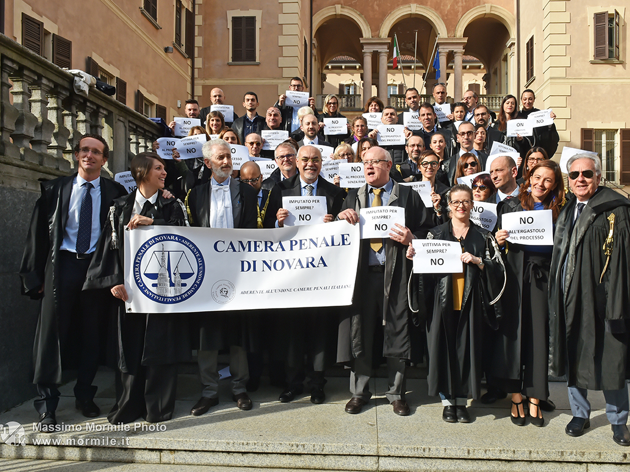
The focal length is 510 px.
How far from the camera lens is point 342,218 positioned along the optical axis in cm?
458

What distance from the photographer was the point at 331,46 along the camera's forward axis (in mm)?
30550

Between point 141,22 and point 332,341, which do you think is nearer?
point 332,341

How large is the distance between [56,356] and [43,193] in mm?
1390

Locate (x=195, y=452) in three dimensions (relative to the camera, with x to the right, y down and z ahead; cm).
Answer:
(-92, 166, 395)

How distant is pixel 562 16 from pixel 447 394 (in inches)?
738

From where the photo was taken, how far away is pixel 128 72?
1439cm

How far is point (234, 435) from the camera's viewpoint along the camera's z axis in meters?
4.04

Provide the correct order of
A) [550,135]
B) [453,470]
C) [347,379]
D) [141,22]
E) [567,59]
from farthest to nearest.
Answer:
[567,59] → [141,22] → [550,135] → [347,379] → [453,470]

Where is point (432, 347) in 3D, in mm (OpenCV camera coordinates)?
(1003, 955, 4370)

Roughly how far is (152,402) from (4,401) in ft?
4.68

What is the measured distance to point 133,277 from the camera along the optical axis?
433cm

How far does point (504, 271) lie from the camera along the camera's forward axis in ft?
14.0

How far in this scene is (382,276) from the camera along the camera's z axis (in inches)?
181

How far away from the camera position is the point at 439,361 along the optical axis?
4.37 meters

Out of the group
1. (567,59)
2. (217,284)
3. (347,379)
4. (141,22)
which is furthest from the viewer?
(567,59)

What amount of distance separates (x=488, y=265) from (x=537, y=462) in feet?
5.00

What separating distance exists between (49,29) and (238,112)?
30.8ft

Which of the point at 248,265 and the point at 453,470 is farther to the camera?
the point at 248,265

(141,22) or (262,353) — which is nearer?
(262,353)

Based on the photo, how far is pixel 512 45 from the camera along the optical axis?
911 inches

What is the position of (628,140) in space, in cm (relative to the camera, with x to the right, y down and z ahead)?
(1127, -343, 1830)

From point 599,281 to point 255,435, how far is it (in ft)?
9.69
